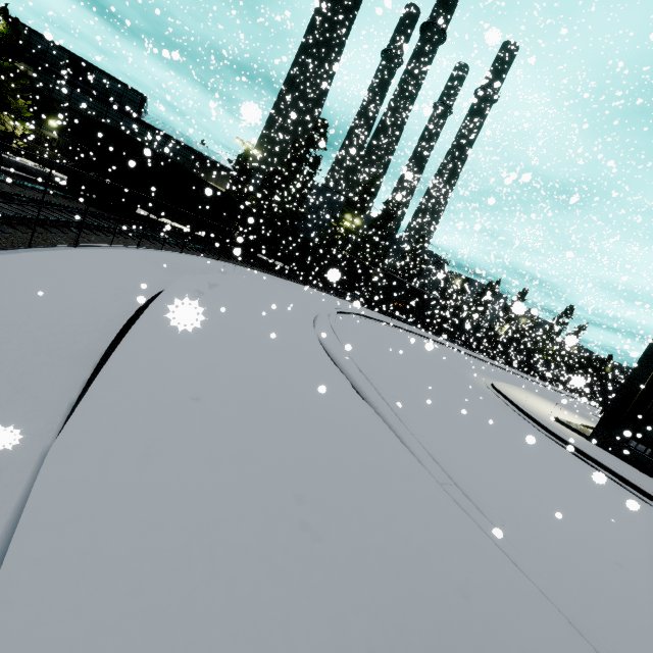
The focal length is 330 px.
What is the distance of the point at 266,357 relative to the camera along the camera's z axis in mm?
7242

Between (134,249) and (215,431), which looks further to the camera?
(134,249)

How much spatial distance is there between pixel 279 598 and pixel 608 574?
625 centimetres

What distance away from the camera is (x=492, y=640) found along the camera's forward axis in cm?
289

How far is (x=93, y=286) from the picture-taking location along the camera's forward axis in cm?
721

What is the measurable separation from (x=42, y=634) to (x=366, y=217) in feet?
181

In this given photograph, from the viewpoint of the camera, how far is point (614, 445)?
15.8m

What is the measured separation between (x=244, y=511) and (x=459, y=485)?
13.0ft

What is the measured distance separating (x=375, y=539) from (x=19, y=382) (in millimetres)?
4251

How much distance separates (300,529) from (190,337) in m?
4.45

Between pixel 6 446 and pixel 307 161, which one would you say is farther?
pixel 307 161

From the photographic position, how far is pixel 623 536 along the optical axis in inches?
289

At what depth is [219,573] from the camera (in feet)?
7.91

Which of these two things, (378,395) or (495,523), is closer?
(495,523)

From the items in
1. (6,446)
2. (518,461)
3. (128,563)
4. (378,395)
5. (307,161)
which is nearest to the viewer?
(6,446)

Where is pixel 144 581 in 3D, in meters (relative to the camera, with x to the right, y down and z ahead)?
(-1.20, 1.68, 2.15)

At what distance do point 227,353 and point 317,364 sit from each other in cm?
267

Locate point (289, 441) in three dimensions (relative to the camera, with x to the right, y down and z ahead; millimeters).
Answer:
(-507, 1564, 4449)

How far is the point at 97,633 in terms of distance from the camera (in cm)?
181

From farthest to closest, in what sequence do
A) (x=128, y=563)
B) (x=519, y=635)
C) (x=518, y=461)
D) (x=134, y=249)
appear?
(x=134, y=249), (x=518, y=461), (x=519, y=635), (x=128, y=563)

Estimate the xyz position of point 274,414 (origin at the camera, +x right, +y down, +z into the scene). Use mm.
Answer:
(-783, 1341, 4961)

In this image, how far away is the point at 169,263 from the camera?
1355 centimetres

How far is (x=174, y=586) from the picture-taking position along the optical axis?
2.19 metres
